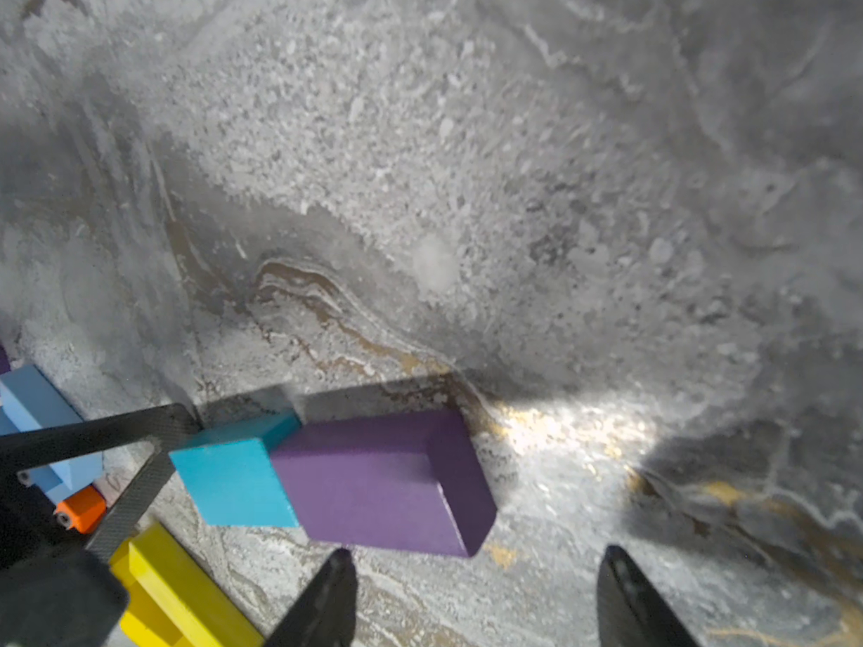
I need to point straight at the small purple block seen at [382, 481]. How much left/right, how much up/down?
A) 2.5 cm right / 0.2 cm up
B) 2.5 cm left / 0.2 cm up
B

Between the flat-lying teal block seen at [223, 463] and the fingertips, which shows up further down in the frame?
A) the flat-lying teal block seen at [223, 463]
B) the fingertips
B

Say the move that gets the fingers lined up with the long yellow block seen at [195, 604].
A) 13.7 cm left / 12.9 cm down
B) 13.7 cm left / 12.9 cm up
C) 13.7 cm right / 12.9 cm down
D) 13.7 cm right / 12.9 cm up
A

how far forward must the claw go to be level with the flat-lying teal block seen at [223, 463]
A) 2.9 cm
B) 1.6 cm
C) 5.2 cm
C

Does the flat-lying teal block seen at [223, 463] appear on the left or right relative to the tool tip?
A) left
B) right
A

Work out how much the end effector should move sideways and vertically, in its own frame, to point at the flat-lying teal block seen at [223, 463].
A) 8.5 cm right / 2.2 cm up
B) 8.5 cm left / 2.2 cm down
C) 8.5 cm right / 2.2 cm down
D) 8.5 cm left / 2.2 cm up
B

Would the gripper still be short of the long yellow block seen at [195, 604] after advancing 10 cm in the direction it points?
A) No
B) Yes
A

